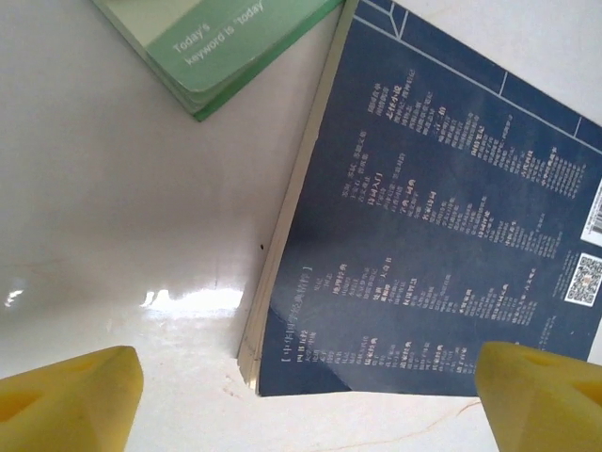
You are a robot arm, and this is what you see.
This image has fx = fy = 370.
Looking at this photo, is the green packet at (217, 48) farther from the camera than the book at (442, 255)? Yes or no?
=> No
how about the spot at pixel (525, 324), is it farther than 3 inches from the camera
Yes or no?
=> Yes
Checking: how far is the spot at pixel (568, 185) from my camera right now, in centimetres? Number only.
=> 16.1
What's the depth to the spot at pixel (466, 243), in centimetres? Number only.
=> 14.5
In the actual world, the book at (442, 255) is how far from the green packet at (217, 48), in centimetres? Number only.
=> 10.7
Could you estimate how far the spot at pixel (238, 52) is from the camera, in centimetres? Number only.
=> 8.8
